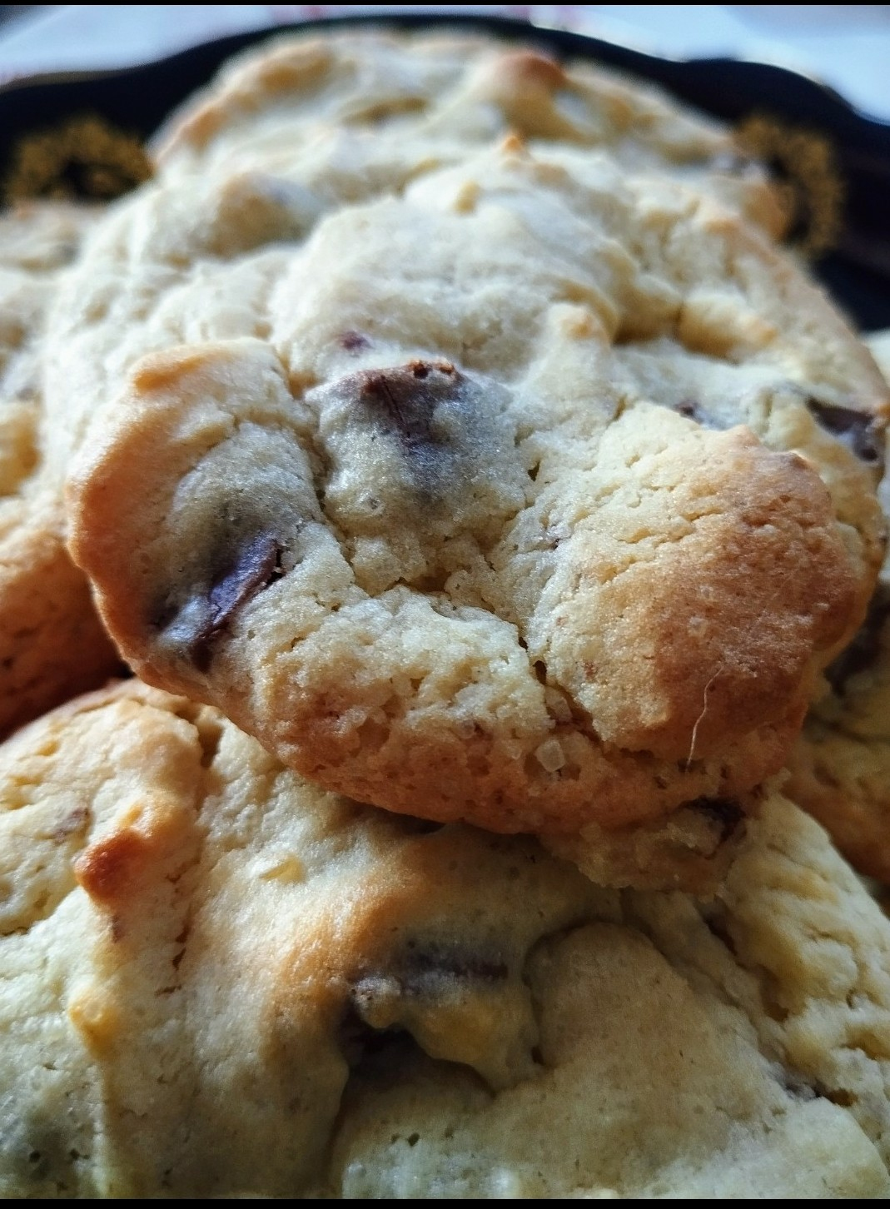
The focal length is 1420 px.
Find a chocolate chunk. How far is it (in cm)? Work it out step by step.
Location: (427, 975)
Edge pixels: (355, 986), (505, 962)
Size in the image = √((505 − 355)² + (986 − 962)²) = 152 px
True size ≈ 1.3 cm
Distance from the camera = focal length × true size / size in the image = 1420 × 1.3 / 152 = 12.1 cm
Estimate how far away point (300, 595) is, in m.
0.123
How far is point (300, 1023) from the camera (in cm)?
12.0
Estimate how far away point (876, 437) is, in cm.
14.1
